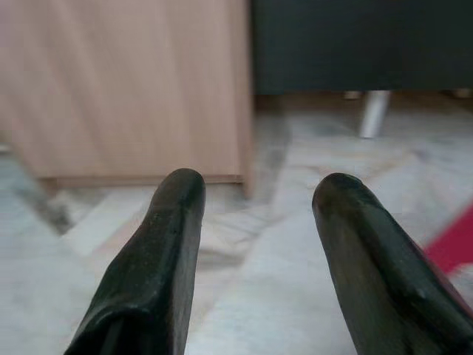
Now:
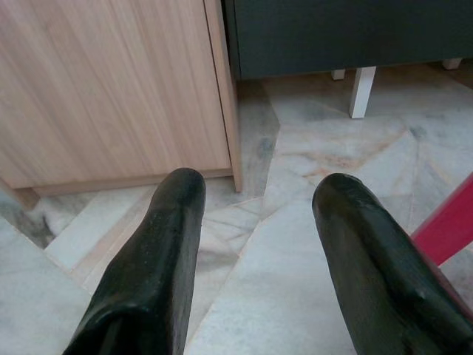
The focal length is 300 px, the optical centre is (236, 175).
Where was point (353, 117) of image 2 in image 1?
[363, 137]
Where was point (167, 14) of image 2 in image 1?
[200, 30]
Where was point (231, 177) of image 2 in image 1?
[241, 183]
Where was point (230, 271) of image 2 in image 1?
[234, 272]
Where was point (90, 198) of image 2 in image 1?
[108, 192]
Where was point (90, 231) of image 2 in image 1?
[105, 223]
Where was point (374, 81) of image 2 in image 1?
[385, 104]
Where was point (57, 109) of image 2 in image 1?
[89, 106]
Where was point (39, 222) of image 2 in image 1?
[59, 211]
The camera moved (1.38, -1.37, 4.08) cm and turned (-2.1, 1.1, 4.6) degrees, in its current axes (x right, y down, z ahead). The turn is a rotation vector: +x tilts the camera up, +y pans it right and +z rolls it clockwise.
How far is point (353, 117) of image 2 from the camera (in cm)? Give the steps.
Same point in image 1: (363, 137)
Lens distortion: small
Corrected for the turn = (363, 137) rotated by (2.1, -1.1, -4.6) degrees = (353, 116)
Disparity in y = 116 - 117 = -1 px, too small to triangulate
Depth by eye ≈ 94.5 cm
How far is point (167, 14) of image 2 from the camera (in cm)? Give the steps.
Same point in image 1: (200, 30)
Lens distortion: small
Corrected for the turn = (200, 30) rotated by (2.1, -1.1, -4.6) degrees = (181, 19)
Disparity in x = 181 - 167 = 14 px
Pixels from centre = 181 - 236 = -55 px
Depth = (focal length · move right - pixels from centre · move ahead) / disparity = (300 · 1.38 - (-55) · 4.08) / 14 = (414 - (-224.4)) / 14 = 638.4 / 14 = 45.6 cm
